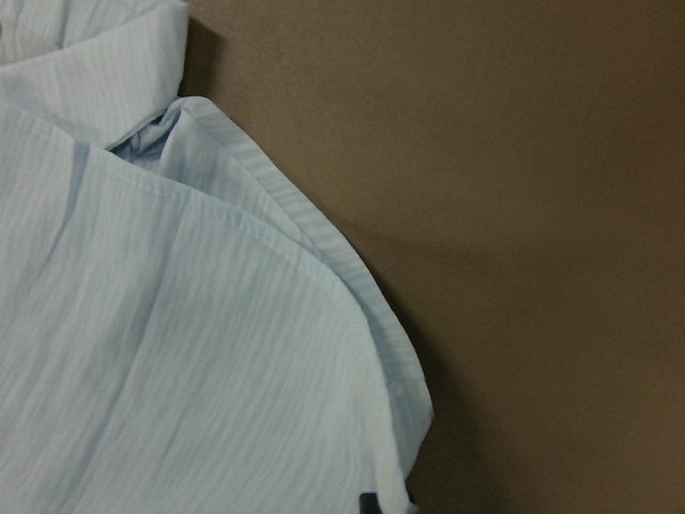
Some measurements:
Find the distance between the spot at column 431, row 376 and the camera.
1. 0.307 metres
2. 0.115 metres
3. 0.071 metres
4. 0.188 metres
4
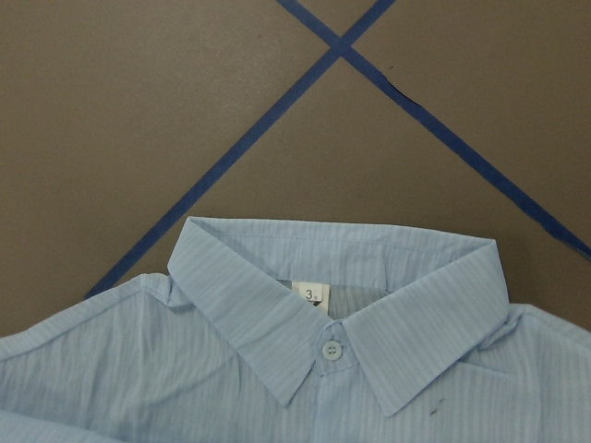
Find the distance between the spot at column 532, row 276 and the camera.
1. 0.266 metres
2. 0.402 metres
1
